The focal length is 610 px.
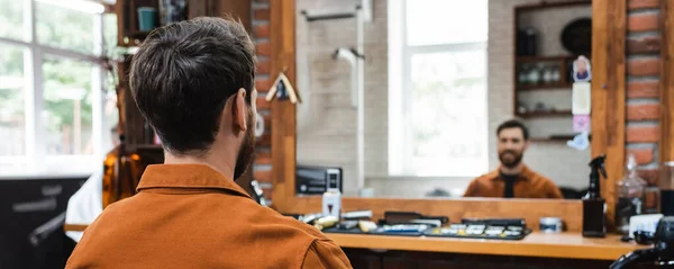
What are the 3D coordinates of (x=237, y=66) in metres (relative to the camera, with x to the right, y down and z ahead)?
(-0.16, -0.11, 1.01)

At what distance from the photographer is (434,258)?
2406 millimetres

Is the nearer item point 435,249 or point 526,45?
point 435,249

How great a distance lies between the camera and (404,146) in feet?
10.4

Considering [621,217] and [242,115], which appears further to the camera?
[621,217]

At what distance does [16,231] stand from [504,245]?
7.54ft

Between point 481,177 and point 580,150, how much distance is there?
420 millimetres

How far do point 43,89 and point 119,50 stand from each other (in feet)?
8.13

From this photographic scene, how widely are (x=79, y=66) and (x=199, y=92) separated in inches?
237

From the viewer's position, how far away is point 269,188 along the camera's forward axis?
113 inches

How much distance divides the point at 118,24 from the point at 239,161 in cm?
229

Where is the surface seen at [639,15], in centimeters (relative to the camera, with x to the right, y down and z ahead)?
(113, -44, 229)

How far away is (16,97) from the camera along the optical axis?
18.6 feet

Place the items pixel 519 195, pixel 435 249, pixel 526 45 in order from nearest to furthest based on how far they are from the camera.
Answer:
pixel 435 249 → pixel 519 195 → pixel 526 45

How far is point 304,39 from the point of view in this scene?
9.55ft

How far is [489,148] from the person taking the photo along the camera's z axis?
9.29 feet

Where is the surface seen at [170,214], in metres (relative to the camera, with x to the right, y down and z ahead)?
(-0.26, 0.12, 0.94)

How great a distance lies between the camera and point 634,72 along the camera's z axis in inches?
90.2

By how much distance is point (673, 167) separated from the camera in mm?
2197

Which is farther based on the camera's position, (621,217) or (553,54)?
(553,54)

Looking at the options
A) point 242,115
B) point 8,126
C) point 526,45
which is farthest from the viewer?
point 8,126

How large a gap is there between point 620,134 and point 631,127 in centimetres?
5

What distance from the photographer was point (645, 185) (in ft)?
7.31
